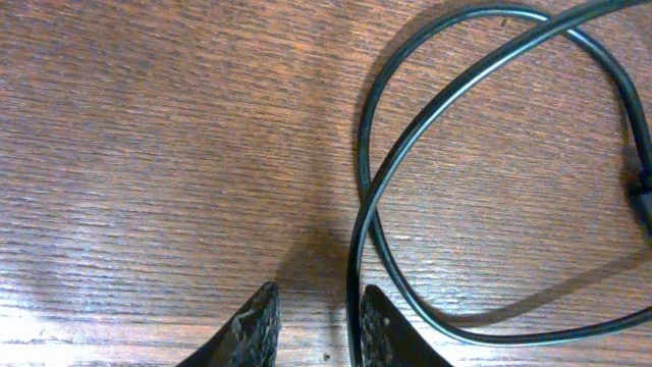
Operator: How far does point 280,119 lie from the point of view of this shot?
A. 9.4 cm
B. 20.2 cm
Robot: A
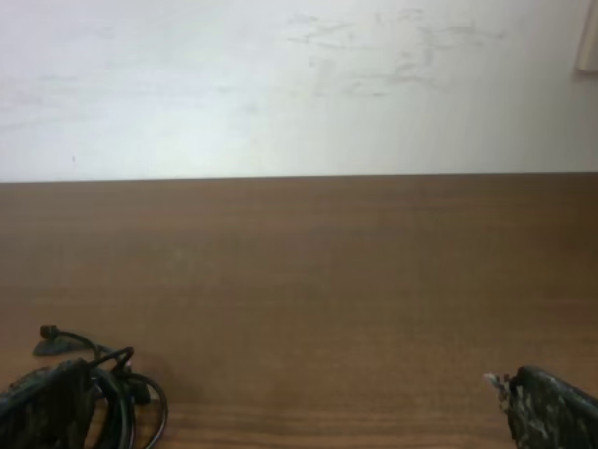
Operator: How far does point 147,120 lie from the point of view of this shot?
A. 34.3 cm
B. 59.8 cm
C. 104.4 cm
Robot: B
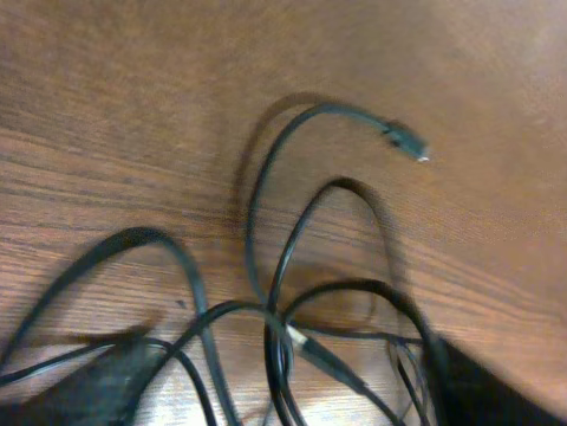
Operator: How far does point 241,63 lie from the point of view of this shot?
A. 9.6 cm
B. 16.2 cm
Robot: B
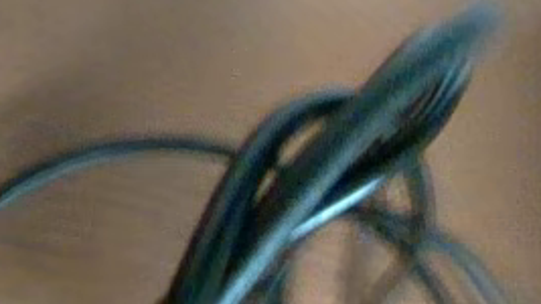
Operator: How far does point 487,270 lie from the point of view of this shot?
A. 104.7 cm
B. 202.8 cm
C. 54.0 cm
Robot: C
